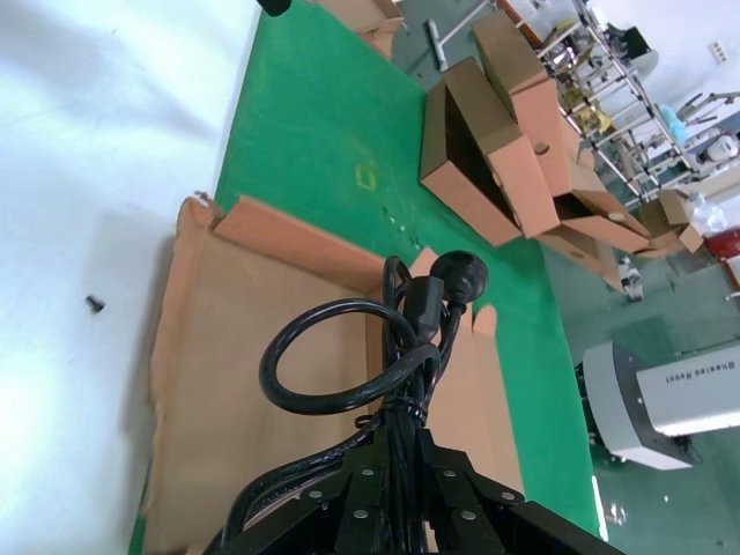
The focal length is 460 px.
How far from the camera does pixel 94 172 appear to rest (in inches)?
13.61

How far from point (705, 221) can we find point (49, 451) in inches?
241.14

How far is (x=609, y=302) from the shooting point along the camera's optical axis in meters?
3.30

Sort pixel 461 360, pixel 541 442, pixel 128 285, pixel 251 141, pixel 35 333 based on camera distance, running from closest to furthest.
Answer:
1. pixel 35 333
2. pixel 128 285
3. pixel 251 141
4. pixel 461 360
5. pixel 541 442

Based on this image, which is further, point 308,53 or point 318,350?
point 308,53

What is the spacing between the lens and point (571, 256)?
28.05 inches

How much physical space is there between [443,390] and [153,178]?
338 mm

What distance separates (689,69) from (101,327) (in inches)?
230.88

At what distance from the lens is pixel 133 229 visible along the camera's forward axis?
0.35 metres

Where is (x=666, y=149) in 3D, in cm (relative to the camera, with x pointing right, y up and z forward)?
(330.7, 146.9, 504.0)

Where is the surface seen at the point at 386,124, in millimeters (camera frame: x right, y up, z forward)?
(21, 227, 657)

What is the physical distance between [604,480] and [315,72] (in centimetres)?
241.5

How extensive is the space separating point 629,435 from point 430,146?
190.5 cm

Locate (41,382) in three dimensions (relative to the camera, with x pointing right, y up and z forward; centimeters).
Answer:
(-19.8, -6.1, 26.8)

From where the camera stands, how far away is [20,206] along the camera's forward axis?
0.989 ft

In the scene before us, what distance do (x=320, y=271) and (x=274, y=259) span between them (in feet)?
0.15

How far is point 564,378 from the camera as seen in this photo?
2.254 ft

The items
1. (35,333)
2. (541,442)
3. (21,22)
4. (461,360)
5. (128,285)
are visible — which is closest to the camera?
(35,333)

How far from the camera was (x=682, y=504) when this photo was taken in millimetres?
2667

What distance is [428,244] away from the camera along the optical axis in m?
0.60

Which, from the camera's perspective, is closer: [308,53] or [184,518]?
[184,518]

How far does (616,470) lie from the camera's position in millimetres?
2356

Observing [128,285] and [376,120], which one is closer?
[128,285]
